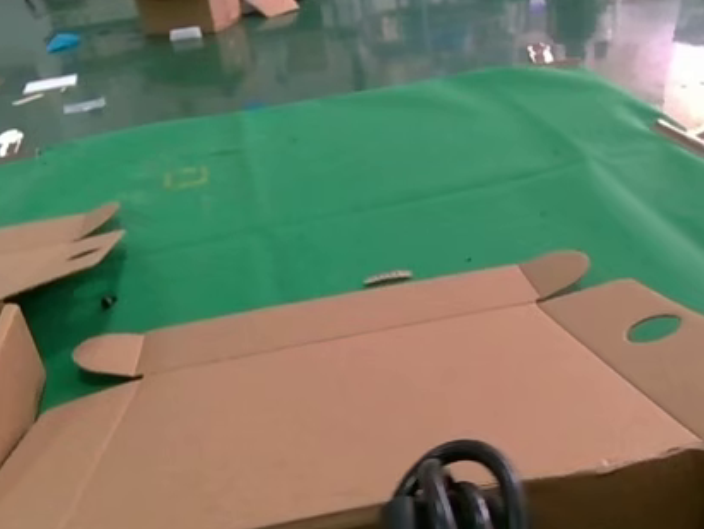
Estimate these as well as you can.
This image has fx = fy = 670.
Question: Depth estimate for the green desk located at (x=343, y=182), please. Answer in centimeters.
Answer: Its depth is about 57.7cm.

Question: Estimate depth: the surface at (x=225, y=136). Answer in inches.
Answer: Somewhere near 27.5in.

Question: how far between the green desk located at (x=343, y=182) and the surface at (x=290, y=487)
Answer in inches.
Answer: It's about 14.3in.

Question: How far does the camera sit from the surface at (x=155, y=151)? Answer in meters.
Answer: About 0.688m.

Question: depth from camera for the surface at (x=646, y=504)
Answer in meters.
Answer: Around 0.230m.

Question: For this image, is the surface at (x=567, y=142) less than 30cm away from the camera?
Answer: No

